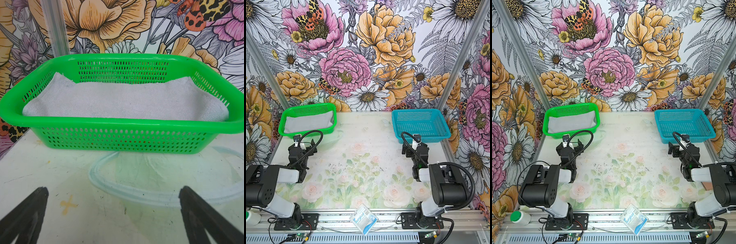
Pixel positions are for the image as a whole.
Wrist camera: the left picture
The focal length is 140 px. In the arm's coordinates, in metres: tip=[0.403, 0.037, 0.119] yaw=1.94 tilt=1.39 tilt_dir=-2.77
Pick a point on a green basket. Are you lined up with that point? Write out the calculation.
Green basket: pixel (126, 124)
Spot straight below the gripper: (113, 243)
Gap right in the picture ≈ 0.017 m
Gap up in the picture ≈ 0.082 m
Picture right, in the arm's axes = (cos(yaw), sin(yaw)) = (cos(1.94), sin(1.94)) = (-0.361, 0.933)
Picture up, in the arm's axes = (-sin(yaw), cos(yaw)) = (-0.933, -0.361)
Move = gap right * picture right + gap up * picture up = 0.017 * (-0.361, 0.933) + 0.082 * (-0.933, -0.361) = (-0.083, -0.014) m
Target = tip + move = (0.403, 0.037) + (-0.083, -0.014) = (0.320, 0.023) m
Length of the move = sqrt((-0.083)^2 + (-0.014)^2) = 0.084 m
Lined up (within 0.02 m)? 0.084 >= 0.02, so no
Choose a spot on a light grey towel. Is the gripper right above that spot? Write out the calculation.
Light grey towel: pixel (123, 101)
Spot straight below the gripper: (113, 243)
Gap right in the picture ≈ 0.026 m
Gap up in the picture ≈ 0.219 m
Picture right, in the arm's axes = (cos(yaw), sin(yaw)) = (cos(1.94), sin(1.94)) = (-0.361, 0.933)
Picture up, in the arm's axes = (-sin(yaw), cos(yaw)) = (-0.933, -0.361)
Move = gap right * picture right + gap up * picture up = 0.026 * (-0.361, 0.933) + 0.219 * (-0.933, -0.361) = (-0.214, -0.055) m
Target = tip + move = (0.403, 0.037) + (-0.214, -0.055) = (0.189, -0.018) m
Length of the move = sqrt((-0.214)^2 + (-0.055)^2) = 0.221 m
Lined up (within 0.02 m)? 0.221 >= 0.02, so no
